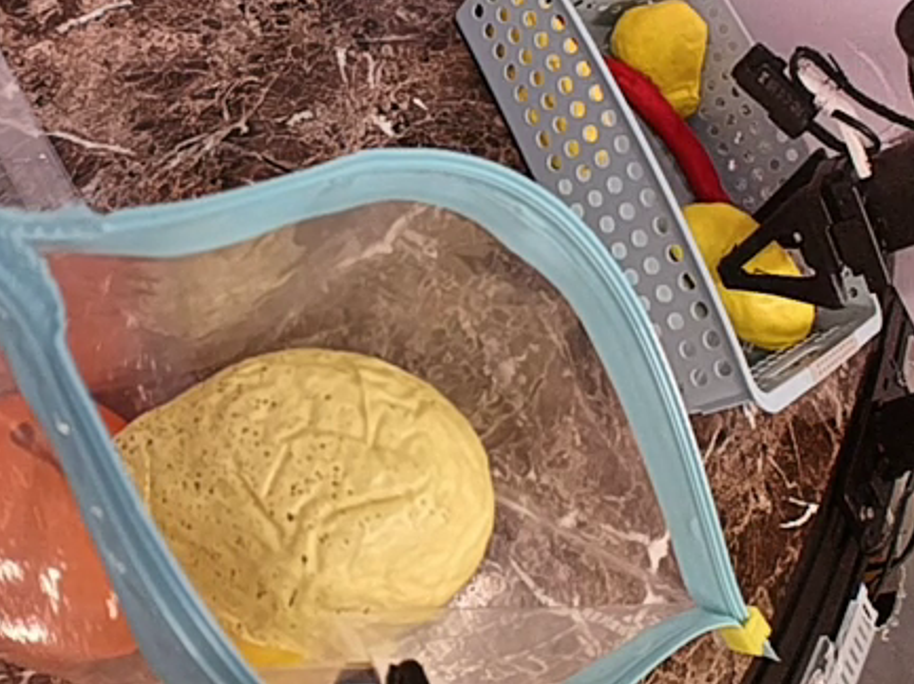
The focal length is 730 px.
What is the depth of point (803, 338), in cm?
40.6
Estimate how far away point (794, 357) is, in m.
0.384
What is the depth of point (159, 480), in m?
0.136
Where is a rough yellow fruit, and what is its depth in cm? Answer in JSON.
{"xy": [315, 484], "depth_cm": 13.5}
